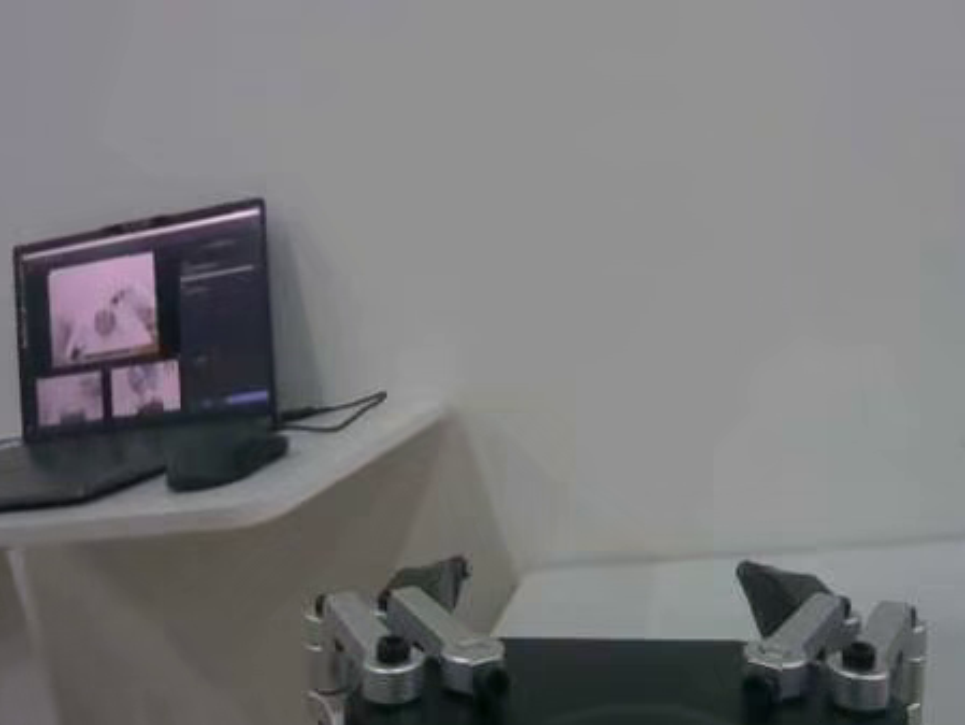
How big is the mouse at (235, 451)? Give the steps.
True size ≈ 9.5 cm
Endpoints: (165, 469), (286, 439)
Size in the image = √((286 - 165)² + (469 - 439)²) = 125 px
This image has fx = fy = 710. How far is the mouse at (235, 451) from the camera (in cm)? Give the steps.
Distance = focal length × true size / size in the image = 710 × 9.5 / 125 = 54.0 cm
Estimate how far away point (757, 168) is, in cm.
70.5
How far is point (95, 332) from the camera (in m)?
0.838
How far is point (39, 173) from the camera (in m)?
0.887
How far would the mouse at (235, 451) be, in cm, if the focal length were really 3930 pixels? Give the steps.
Distance = focal length × true size / size in the image = 3930 × 9.5 / 125 = 298.7 cm
